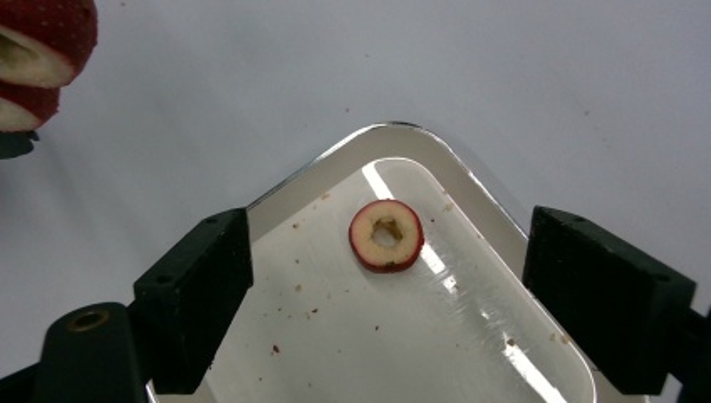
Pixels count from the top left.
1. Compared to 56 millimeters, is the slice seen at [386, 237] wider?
No
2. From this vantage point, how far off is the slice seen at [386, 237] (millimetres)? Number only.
148
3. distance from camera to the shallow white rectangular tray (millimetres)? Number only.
145
